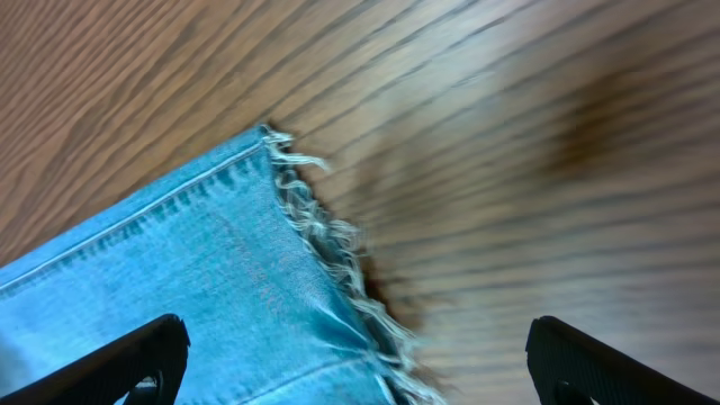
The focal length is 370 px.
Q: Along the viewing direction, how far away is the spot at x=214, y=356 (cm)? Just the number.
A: 23.4
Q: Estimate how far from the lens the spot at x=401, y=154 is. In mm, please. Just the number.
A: 145
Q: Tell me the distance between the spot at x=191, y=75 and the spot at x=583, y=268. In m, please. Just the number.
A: 0.185
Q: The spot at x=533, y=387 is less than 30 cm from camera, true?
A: yep
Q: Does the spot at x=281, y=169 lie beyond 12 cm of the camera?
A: yep
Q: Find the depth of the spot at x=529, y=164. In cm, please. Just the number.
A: 12.8
